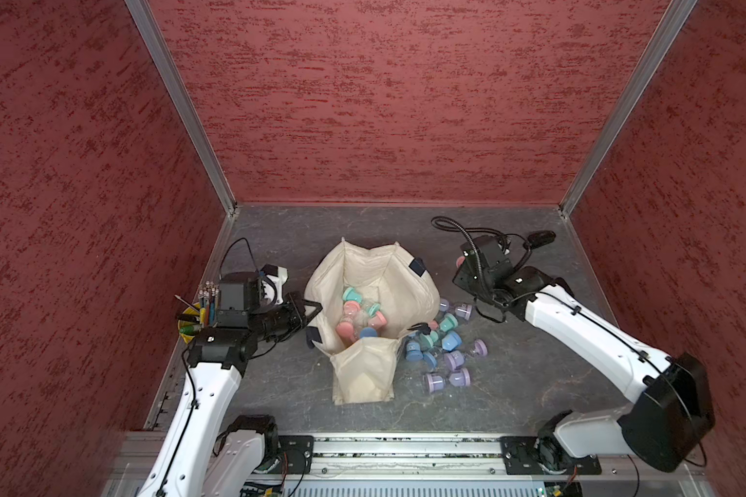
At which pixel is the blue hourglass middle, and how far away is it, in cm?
(452, 340), 89.4 cm
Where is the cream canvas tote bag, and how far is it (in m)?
(386, 274), 0.965 m
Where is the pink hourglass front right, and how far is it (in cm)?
(347, 330), 87.1 cm
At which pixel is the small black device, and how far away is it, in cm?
(536, 239), 109.8 cm
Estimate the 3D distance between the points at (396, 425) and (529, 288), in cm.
46.1
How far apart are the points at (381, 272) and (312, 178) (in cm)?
44.0
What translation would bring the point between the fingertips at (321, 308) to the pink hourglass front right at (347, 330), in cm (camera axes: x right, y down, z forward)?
4.4, 7.6, 11.2
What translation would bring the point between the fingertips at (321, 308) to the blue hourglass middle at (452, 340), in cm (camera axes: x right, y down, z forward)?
30.8, 11.0, 13.5
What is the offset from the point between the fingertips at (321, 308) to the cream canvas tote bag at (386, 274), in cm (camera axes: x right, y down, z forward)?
14.1, -5.2, 20.6
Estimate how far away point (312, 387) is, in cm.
84.7
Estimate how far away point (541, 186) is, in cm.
120.1
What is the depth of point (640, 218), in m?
0.924
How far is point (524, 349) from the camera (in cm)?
92.5
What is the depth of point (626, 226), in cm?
98.3
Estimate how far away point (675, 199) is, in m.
0.817
